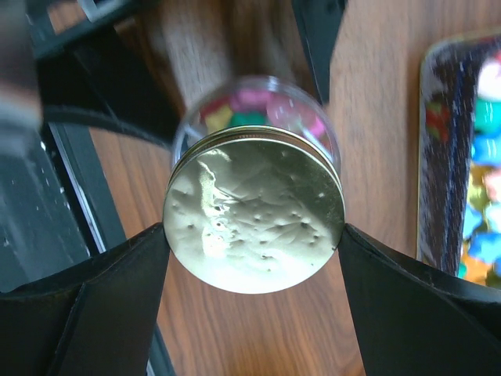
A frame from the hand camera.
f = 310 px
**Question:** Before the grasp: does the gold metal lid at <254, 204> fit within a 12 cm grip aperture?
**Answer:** yes

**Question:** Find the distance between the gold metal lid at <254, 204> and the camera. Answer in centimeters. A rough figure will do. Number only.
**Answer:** 13

